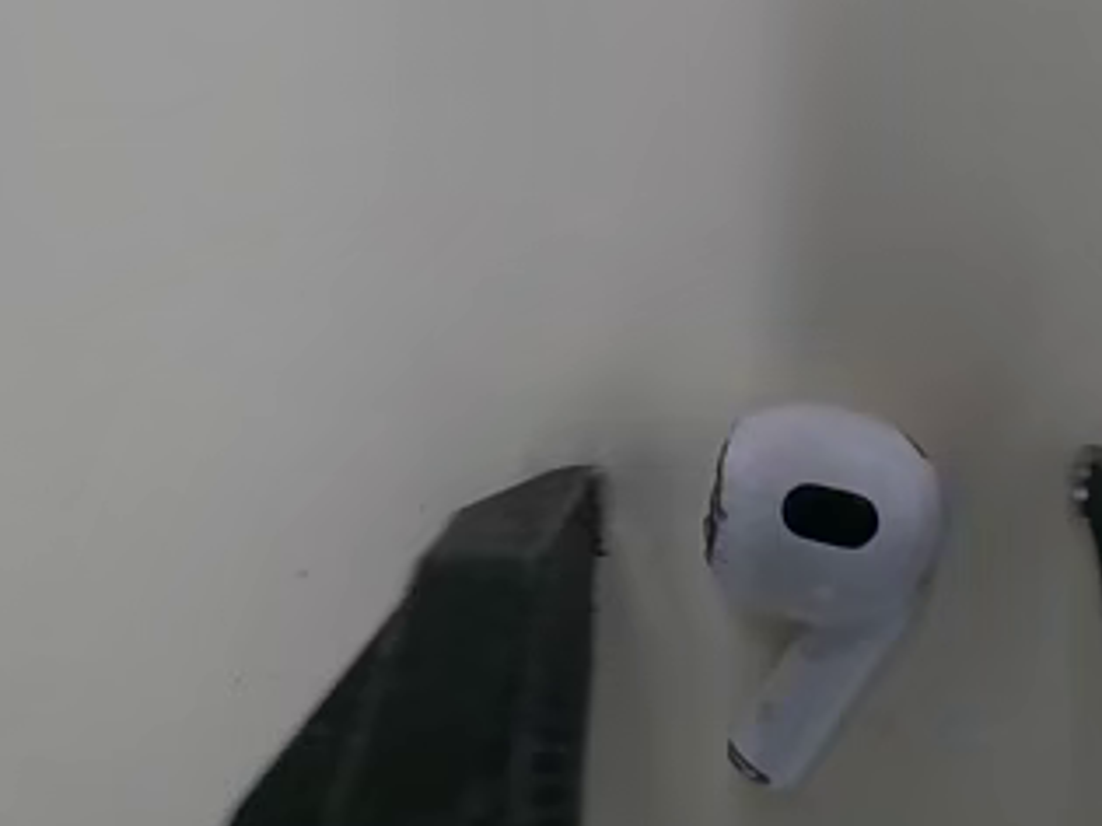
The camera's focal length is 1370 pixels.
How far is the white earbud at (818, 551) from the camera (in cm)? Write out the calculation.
Real size: about 2.9 cm
Edge pixels: (767, 781), (849, 412)
Size in the image = sqrt((849 - 767)^2 + (781 - 412)^2) = 378 px
Distance = focal length * real size / size in the image = 1370 * 2.9 / 378 = 10.5 cm
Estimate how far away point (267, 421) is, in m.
0.102
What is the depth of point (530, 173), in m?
0.098
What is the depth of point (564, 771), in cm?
8.2
